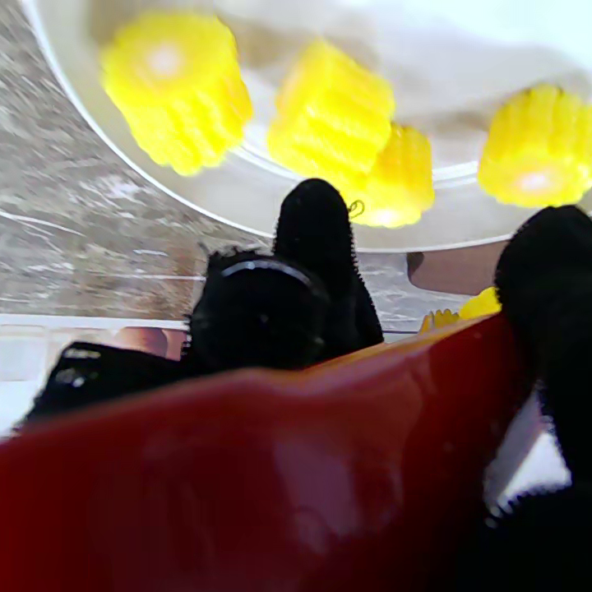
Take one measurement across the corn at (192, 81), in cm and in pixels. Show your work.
Real size ≈ 4.1 cm
Opposite edges: (127, 121), (236, 55)
Size in the image = √((236 − 127)² + (121 − 55)²) = 127 px
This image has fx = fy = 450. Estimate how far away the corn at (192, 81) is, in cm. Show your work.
Depth = focal length × real size ÷ size in the image = 450 × 4.1 ÷ 127 = 14.5 cm
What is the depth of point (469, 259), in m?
0.353
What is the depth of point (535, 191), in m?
0.191
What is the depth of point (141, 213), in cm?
30.1
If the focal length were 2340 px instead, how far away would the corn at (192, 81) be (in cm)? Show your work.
Depth = focal length × real size ÷ size in the image = 2340 × 4.1 ÷ 127 = 75.5 cm
